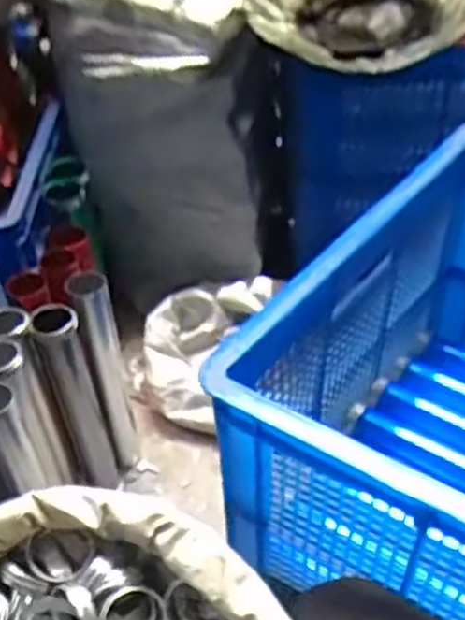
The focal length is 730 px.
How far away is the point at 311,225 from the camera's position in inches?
52.28

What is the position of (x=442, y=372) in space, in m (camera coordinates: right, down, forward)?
(0.289, 0.092, 1.029)

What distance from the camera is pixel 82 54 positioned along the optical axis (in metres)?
1.196

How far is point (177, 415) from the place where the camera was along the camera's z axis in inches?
47.78

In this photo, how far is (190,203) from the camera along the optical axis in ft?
4.187

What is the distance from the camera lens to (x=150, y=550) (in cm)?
59.1

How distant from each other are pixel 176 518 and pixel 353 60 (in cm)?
70.4

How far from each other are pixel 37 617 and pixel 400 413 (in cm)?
56.7

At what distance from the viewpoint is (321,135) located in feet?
3.892

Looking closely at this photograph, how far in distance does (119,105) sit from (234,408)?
71.4 cm

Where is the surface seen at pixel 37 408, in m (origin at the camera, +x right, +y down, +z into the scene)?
(-0.250, 0.129, 0.929)

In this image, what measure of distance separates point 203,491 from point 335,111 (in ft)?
1.948

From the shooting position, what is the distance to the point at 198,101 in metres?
1.194

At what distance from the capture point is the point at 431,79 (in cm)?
103.4

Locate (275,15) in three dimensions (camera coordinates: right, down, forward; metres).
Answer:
(0.057, -0.391, 1.123)

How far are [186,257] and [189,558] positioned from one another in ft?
2.768

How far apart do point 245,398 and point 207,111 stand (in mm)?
683

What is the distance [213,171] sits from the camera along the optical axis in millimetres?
1264
